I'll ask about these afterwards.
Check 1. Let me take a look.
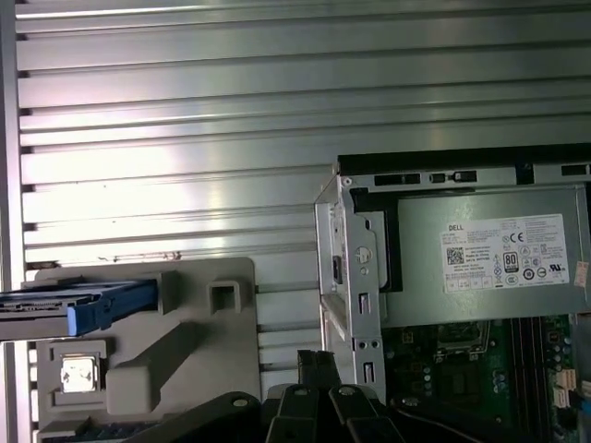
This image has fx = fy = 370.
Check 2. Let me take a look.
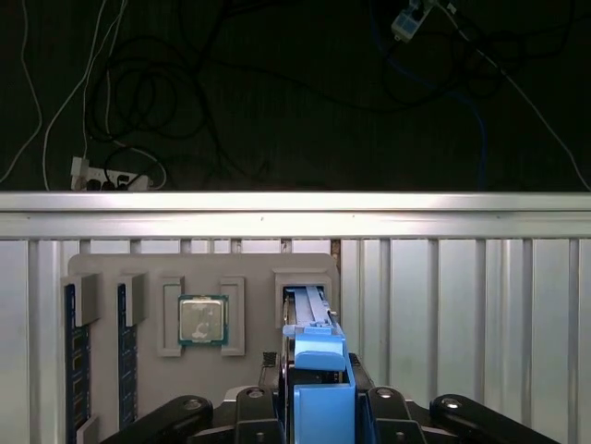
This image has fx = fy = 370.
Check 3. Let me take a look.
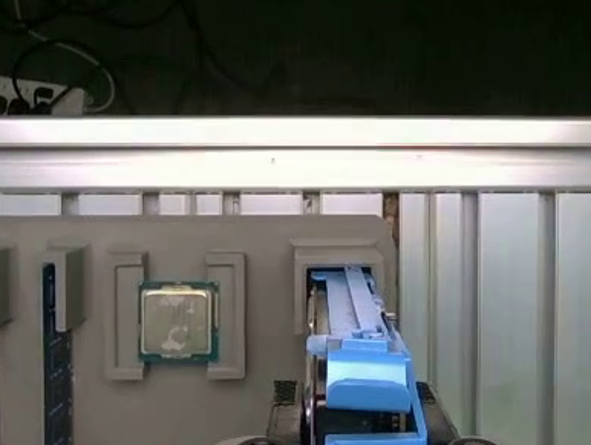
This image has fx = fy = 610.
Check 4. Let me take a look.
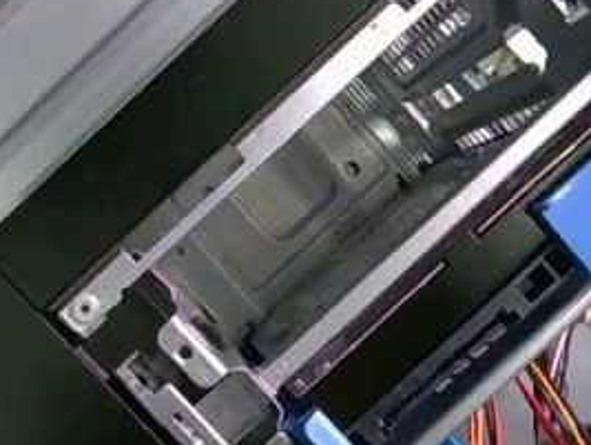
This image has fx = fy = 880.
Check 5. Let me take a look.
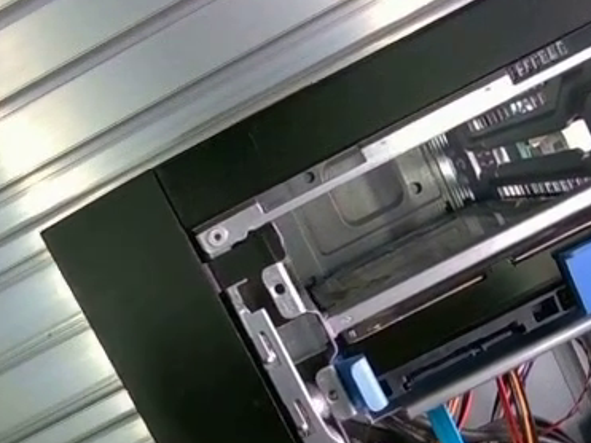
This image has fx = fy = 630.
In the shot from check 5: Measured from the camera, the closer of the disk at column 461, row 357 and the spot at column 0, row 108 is the disk at column 461, row 357.
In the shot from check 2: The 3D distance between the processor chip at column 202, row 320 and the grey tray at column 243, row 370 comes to 2.1 inches.
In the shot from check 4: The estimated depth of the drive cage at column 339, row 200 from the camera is 14.0 inches.
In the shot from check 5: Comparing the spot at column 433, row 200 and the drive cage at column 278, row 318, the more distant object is the spot at column 433, row 200.
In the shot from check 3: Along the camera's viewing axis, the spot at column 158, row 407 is 12.1 inches out.
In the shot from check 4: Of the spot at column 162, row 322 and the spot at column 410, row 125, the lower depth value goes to the spot at column 162, row 322.
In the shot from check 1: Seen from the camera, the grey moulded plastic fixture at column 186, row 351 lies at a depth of 13.3 inches.
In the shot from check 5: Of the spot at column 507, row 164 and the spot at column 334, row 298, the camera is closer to the spot at column 334, row 298.
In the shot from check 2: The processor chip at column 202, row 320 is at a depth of 10.7 inches.
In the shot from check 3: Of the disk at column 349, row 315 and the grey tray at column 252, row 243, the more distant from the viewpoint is the grey tray.
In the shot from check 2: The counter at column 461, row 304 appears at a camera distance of 11.8 inches.
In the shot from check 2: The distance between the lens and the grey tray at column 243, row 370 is 11.2 inches.
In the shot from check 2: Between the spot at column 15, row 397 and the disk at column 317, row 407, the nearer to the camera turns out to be the disk at column 317, row 407.
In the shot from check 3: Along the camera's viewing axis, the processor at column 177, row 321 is 11.4 inches out.
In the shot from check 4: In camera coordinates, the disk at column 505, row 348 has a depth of 8.4 inches.
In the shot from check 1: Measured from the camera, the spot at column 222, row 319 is 14.4 inches away.
